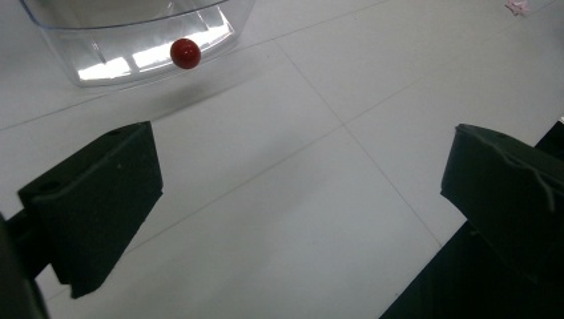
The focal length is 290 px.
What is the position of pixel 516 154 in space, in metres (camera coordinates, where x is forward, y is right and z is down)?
(0.067, 0.055, -0.001)

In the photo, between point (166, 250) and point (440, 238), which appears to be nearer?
point (166, 250)

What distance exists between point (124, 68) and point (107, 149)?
0.477ft

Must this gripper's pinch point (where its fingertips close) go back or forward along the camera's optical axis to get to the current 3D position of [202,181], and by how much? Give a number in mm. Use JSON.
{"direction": "forward", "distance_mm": 61}

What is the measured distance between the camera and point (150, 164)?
0.082 metres

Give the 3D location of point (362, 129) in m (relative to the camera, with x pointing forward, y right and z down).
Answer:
(0.217, 0.060, -0.023)

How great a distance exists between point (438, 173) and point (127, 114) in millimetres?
220

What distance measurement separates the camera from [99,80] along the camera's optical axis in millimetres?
179

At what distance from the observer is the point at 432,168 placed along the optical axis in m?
0.219

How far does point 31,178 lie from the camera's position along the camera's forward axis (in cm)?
14.6

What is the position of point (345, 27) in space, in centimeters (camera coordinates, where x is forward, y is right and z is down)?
(26.3, 5.8, -12.1)

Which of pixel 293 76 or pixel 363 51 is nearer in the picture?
pixel 293 76

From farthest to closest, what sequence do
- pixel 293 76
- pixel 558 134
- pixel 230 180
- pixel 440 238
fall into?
pixel 558 134 > pixel 293 76 > pixel 440 238 > pixel 230 180

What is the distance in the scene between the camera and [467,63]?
287 millimetres

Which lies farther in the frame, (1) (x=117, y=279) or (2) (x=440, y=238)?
(2) (x=440, y=238)

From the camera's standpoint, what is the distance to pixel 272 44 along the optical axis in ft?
0.756

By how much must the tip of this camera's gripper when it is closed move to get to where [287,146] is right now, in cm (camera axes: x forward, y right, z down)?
(8.6, -0.1, -0.4)

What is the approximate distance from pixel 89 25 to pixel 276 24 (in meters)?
0.136

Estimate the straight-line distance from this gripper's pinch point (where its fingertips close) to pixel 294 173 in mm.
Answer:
80

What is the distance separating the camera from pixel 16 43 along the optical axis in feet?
0.575

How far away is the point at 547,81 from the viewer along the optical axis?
31.1 centimetres

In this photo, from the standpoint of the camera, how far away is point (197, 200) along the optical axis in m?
0.164

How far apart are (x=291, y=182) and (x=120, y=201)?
0.403 feet

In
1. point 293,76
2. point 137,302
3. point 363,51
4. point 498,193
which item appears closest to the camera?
point 498,193

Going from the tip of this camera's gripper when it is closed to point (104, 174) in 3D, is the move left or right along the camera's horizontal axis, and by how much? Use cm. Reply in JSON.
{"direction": "left", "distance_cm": 4.4}

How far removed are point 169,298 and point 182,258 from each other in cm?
1.9

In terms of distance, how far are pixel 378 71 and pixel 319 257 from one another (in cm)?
16.7
